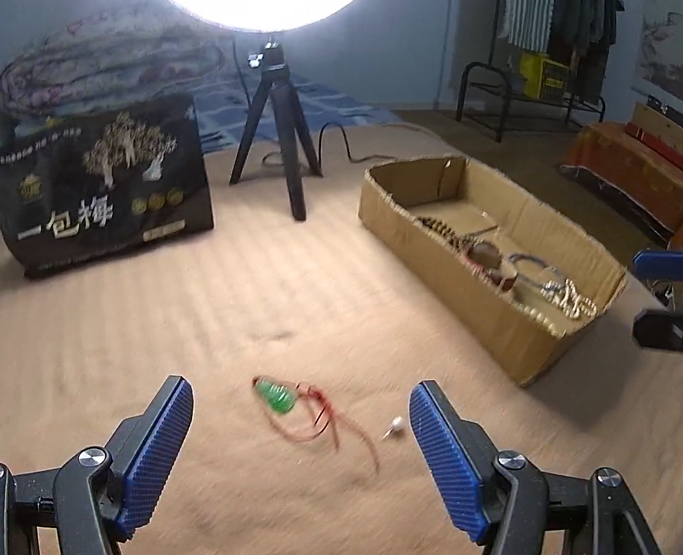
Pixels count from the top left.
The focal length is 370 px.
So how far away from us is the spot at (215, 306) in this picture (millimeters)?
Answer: 304 millimeters.
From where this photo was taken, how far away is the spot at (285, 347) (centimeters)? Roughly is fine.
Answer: 28 centimeters.
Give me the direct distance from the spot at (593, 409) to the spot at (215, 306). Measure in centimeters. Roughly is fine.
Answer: 34 centimeters.
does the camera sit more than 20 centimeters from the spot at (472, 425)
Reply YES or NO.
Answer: NO.
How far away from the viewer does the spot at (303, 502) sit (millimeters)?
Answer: 189 millimeters.
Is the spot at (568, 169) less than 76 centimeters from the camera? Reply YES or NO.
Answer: NO.
